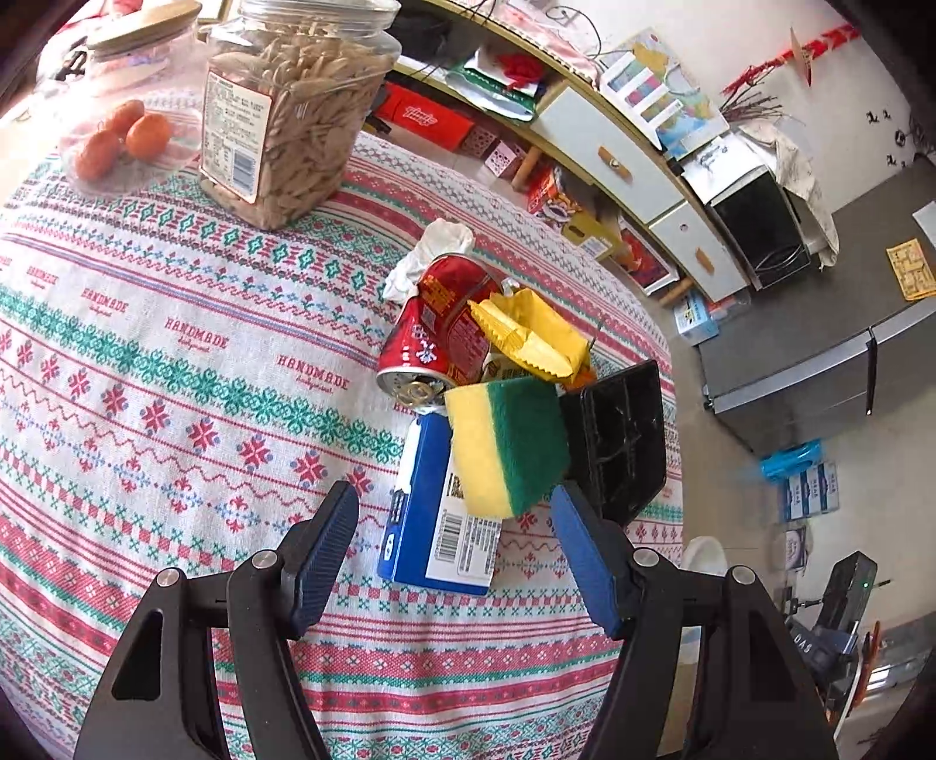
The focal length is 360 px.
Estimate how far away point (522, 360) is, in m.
0.17
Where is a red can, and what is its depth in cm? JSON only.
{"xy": [437, 349], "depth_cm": 18.3}
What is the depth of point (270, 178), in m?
0.16
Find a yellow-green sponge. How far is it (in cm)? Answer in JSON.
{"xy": [508, 431], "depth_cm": 16.1}
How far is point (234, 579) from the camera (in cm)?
6.1
